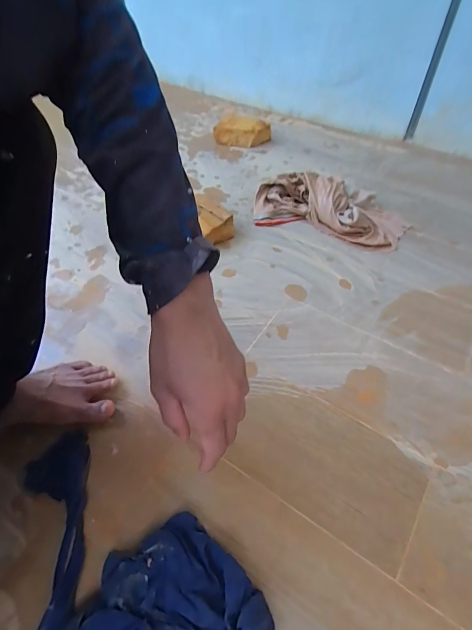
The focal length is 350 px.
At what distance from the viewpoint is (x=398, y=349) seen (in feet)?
1.886

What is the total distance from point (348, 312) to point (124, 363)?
1.286 ft

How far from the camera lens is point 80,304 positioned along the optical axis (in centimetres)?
66.0

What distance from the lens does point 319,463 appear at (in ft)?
1.529

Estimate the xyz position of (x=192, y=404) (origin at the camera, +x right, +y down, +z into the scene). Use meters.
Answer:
(-0.035, 0.072, 0.281)

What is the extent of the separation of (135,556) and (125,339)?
325 millimetres

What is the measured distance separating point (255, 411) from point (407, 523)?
22.6 cm

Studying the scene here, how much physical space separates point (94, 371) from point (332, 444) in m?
0.368

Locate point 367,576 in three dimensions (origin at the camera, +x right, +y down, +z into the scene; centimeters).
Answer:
(14.6, 28.9, 38.6)

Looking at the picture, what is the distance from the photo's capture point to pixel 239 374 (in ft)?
1.032

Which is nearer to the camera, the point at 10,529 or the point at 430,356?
the point at 10,529

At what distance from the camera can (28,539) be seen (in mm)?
423

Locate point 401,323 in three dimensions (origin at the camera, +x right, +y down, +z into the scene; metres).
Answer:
(0.283, 0.015, 0.601)

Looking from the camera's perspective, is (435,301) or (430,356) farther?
(435,301)

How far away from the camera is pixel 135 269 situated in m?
0.264

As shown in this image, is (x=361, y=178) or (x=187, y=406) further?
(x=361, y=178)

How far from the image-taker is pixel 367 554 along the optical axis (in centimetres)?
40.2

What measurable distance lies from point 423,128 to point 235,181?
0.527m

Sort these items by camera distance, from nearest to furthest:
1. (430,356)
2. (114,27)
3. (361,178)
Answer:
(114,27) < (430,356) < (361,178)

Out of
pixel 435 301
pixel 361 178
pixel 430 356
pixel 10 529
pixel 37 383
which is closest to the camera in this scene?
pixel 10 529

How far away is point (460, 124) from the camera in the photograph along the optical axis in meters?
0.881

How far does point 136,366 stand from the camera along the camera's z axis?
0.562 metres

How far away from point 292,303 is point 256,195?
1.041ft
